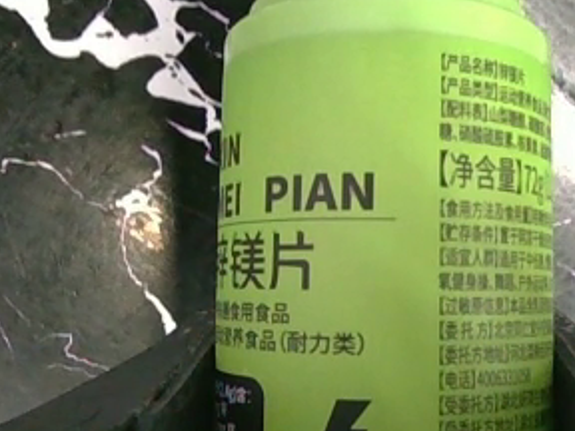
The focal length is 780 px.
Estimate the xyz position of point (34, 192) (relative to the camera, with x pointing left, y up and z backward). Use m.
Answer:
(0.053, 0.005, -0.175)

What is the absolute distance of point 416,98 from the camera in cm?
9.4

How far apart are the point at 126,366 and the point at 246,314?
18mm

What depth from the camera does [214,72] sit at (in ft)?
0.553

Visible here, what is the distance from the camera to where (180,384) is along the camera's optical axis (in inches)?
3.96

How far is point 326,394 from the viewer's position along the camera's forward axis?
9.3cm

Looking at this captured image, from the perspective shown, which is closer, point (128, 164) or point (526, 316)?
point (526, 316)

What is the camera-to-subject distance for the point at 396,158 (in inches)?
3.69

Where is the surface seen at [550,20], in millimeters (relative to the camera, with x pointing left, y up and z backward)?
(-58, 43, -166)

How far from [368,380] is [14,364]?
117 mm

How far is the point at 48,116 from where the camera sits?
0.560 feet

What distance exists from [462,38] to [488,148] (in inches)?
0.56

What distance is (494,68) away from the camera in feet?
0.320

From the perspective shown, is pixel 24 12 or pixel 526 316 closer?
pixel 526 316

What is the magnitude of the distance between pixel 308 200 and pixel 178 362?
1.16 inches

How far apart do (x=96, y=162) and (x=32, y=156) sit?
1.3 cm

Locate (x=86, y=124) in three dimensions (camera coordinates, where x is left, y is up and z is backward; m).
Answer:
(0.042, 0.019, -0.171)

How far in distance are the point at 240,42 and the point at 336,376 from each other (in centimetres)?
4.7

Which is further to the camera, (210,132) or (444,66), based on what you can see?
(210,132)

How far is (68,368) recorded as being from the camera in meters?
0.185

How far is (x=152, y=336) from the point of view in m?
0.184
